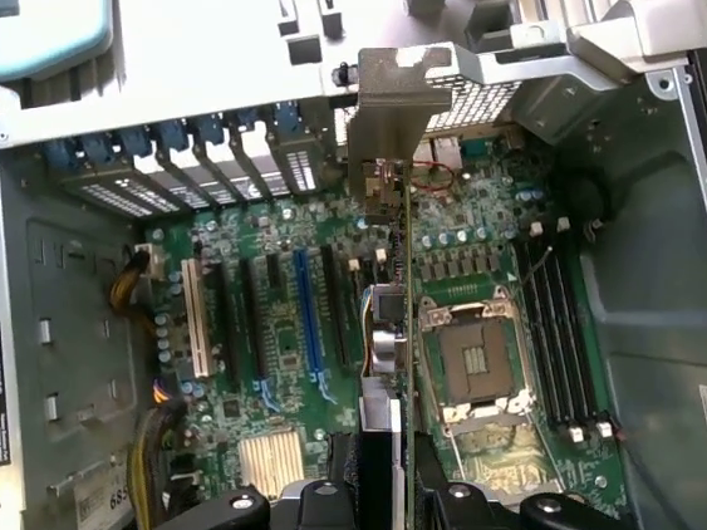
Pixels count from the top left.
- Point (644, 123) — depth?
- The depth is 26.5cm.
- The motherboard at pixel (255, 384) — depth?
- The depth is 35.4cm.
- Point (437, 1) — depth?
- The depth is 40.1cm.
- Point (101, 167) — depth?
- The depth is 26.8cm.
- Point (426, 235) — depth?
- The depth is 37.0cm.
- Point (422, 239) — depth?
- The depth is 37.0cm.
